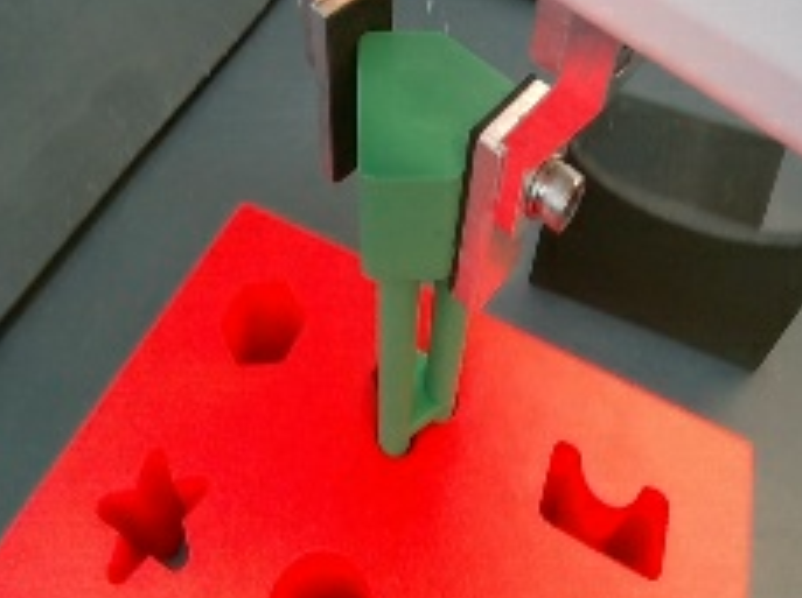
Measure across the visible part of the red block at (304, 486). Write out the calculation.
Actual size ≈ 24.9 cm
Edge pixels: (43, 486), (747, 486)
Size in the image = 747 - 43 = 704 px
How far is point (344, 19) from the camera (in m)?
0.126
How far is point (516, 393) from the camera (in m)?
0.210
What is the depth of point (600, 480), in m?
0.193
